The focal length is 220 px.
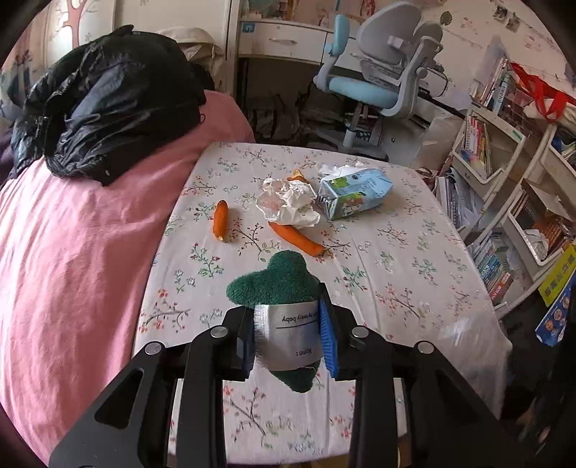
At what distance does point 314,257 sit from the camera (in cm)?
26.6

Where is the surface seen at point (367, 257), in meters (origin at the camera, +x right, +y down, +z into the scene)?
(0.105, 0.031, 0.276)

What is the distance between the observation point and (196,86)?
1.449ft

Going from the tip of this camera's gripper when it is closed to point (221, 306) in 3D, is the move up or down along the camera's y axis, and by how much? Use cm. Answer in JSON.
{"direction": "down", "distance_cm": 3.7}

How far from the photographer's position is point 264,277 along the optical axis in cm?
9.7

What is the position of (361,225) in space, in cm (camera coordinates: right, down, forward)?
(11.1, -1.3, 31.7)

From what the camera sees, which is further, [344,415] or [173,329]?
[173,329]

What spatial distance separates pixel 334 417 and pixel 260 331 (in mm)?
145

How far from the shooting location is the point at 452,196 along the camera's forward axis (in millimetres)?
792

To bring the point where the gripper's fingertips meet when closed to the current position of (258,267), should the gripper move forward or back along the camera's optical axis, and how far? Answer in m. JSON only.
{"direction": "forward", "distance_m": 0.114}

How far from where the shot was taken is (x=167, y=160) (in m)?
0.31

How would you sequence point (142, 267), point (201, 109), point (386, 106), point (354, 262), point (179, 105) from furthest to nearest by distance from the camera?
point (386, 106) > point (201, 109) > point (179, 105) > point (354, 262) > point (142, 267)

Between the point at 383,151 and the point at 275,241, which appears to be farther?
the point at 383,151

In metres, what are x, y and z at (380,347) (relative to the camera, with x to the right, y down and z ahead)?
(0.034, 0.040, 0.067)

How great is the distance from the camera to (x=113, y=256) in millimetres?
187

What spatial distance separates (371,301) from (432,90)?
1.40 metres

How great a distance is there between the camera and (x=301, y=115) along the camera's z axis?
1308 mm

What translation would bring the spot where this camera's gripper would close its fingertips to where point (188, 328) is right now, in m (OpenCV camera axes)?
(-0.093, 0.055, 0.053)

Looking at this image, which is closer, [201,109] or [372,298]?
[372,298]

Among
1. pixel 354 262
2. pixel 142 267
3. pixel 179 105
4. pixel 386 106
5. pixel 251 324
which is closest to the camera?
pixel 251 324

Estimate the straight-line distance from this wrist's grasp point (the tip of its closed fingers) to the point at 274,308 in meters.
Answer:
0.05

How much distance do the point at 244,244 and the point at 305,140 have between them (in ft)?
4.06

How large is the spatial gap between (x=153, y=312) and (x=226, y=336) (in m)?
0.16

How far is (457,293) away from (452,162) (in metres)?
0.85

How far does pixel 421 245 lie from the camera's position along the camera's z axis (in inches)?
12.06

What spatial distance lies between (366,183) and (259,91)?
1.43 metres

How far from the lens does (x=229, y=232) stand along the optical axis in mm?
272
